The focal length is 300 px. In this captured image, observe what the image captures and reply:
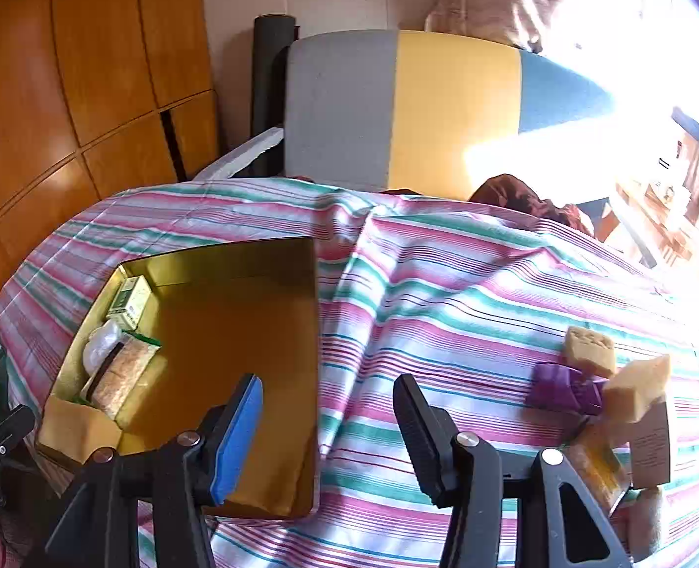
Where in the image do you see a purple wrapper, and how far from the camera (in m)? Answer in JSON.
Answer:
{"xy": [563, 389], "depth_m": 0.217}

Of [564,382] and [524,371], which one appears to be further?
[524,371]

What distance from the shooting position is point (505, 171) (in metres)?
0.80

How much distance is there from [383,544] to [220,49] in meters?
1.64

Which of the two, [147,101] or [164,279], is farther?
[147,101]

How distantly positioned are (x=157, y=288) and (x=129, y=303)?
6.1 centimetres

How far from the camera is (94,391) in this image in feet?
0.68

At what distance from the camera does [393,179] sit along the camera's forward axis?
930 mm

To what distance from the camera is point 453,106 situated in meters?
0.75

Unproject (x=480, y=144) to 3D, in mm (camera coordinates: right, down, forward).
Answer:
(398, -420, 784)

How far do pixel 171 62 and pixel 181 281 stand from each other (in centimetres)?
113.3

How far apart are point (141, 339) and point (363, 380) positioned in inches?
9.37

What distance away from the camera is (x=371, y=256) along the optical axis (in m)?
0.37

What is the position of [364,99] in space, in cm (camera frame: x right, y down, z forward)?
(5.6, -57.4, 81.9)

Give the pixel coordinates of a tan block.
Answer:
(636, 389)

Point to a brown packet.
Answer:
[651, 442]

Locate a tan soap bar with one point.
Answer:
(589, 351)

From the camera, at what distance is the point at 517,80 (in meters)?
0.64

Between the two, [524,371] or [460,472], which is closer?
[460,472]

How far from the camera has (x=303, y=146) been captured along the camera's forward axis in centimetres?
96.0

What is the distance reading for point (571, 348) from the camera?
0.26 meters

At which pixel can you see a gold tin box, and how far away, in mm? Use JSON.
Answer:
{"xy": [234, 255], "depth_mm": 343}
